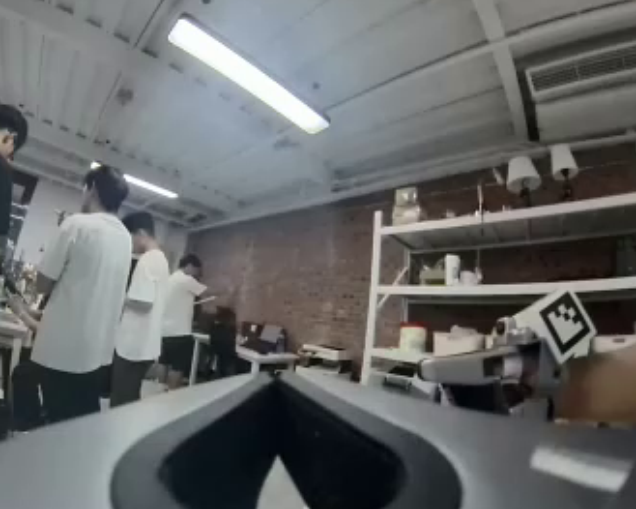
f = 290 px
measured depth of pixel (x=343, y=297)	3.01m
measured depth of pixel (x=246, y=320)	3.83m
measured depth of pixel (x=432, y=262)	2.49m
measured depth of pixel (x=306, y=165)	3.03m
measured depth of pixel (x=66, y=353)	0.82m
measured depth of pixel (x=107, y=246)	0.97m
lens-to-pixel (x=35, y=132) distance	2.35m
